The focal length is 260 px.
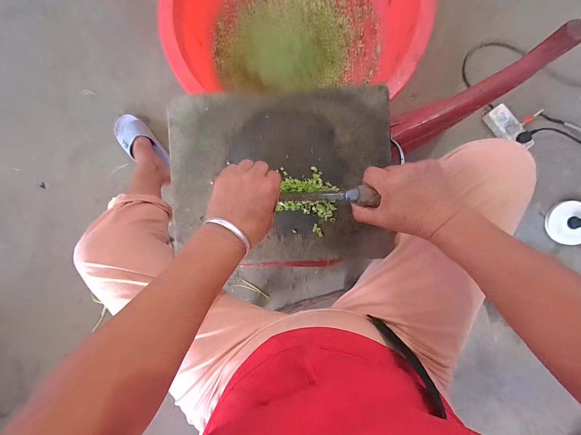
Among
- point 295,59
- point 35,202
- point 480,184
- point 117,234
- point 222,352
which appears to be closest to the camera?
point 480,184

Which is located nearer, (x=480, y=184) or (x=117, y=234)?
(x=480, y=184)

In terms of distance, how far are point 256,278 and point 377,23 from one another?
861 millimetres

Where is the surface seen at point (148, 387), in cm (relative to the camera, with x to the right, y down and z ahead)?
(-11.6, 13.8, 21.0)

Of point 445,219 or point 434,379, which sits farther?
point 434,379

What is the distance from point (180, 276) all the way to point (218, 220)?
2.96 inches

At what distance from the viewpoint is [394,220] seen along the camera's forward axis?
12.43 inches

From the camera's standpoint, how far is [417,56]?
63.5 cm

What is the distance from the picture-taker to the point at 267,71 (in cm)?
78.9

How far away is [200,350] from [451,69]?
3.214 feet

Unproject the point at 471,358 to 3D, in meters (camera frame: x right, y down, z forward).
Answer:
(0.548, 0.427, 0.782)

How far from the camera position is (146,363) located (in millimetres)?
208

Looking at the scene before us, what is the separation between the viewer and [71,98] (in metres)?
0.851

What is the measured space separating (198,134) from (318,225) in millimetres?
247

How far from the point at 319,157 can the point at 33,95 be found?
97.2 centimetres

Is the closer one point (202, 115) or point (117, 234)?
point (202, 115)

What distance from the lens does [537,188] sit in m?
0.781

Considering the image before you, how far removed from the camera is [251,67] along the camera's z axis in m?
0.803

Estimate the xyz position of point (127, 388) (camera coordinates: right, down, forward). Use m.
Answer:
(-0.124, 0.130, 0.196)

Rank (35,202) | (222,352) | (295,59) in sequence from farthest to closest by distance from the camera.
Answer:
(35,202) > (295,59) > (222,352)

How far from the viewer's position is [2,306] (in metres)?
0.840

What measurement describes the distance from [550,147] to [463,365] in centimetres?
69.6

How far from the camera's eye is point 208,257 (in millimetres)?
264
